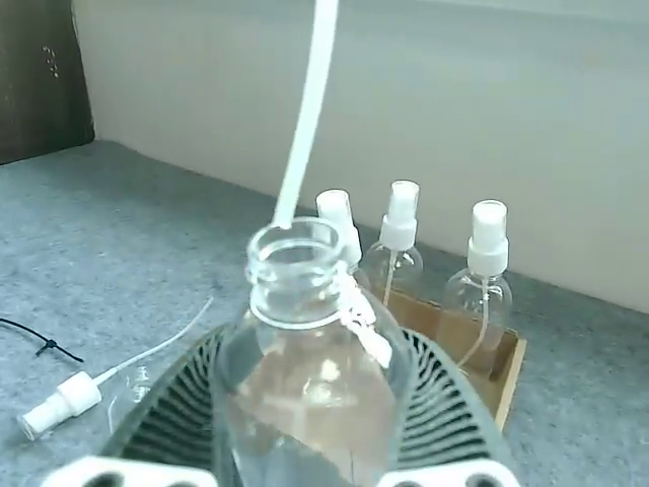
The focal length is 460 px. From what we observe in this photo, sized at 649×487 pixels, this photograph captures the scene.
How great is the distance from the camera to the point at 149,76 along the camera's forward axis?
24.69 inches

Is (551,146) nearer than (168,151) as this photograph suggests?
Yes

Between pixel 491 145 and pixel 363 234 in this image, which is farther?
pixel 363 234

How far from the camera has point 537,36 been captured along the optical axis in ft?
1.27

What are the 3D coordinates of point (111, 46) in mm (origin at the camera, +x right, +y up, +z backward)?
(-316, 277, -642)

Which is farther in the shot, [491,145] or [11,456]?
[491,145]

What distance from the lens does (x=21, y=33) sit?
0.61 meters

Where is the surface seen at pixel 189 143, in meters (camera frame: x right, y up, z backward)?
(-0.207, 0.141, -0.642)

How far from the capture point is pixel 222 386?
0.10 m

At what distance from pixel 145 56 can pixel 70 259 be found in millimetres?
321

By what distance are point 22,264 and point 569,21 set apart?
20.50 inches

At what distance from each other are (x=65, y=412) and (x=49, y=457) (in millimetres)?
25

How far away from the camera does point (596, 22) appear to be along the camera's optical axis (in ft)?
1.19

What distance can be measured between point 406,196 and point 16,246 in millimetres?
397

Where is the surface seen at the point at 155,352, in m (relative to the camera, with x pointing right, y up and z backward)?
(-0.134, -0.080, -0.338)

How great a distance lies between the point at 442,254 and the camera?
50.1cm

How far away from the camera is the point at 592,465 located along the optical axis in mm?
283

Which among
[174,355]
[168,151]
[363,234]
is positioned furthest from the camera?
[168,151]

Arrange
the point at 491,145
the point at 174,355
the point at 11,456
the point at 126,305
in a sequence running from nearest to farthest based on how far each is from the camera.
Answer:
the point at 11,456 → the point at 174,355 → the point at 126,305 → the point at 491,145

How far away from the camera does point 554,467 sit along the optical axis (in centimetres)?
27.9

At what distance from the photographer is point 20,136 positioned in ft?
2.14

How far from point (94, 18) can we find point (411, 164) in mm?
497

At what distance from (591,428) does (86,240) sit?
0.47 metres
